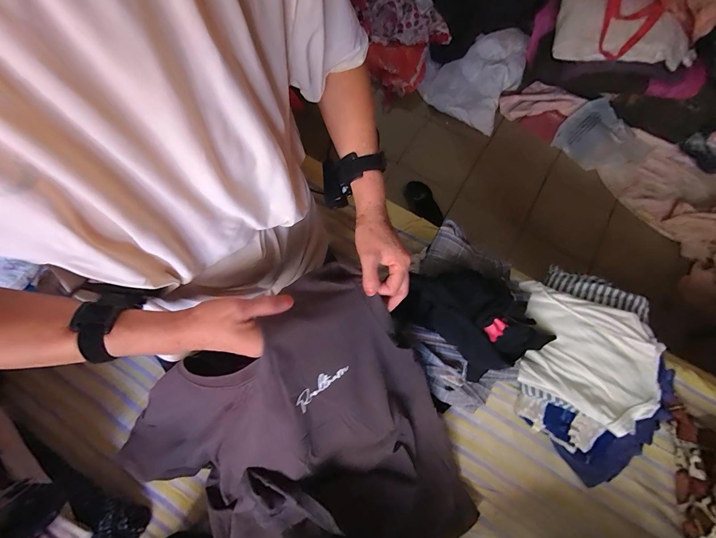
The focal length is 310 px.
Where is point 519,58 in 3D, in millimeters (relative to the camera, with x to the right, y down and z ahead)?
(721, -939, 1392)

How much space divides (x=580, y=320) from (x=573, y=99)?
1.226 meters

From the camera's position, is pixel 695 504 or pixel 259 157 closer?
pixel 259 157

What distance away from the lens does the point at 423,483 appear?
561 mm

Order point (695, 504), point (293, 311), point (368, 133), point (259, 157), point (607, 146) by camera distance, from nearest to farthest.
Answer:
point (259, 157) → point (293, 311) → point (368, 133) → point (695, 504) → point (607, 146)

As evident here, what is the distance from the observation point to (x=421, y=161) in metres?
1.429

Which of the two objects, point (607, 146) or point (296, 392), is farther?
point (607, 146)

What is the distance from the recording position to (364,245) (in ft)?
1.360

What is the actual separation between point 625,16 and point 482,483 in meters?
1.456

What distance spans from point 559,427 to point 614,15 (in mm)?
1316

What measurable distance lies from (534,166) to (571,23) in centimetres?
51.5

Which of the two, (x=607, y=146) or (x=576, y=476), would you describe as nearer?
(x=576, y=476)

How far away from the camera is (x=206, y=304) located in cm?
33.8

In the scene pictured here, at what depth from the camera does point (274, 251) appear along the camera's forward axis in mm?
440

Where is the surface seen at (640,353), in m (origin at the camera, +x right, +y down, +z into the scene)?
(0.525, 0.156, 0.578)

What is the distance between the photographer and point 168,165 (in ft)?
0.803

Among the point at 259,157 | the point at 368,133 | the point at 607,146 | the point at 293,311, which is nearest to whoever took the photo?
the point at 259,157

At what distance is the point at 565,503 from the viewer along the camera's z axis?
0.583 meters

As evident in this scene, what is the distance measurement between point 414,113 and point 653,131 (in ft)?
3.388

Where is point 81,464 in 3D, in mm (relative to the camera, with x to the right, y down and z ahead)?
(-512, 362, 576)

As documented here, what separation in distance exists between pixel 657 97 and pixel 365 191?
1.502 metres

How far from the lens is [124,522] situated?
0.523 m

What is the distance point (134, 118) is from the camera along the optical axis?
204 mm
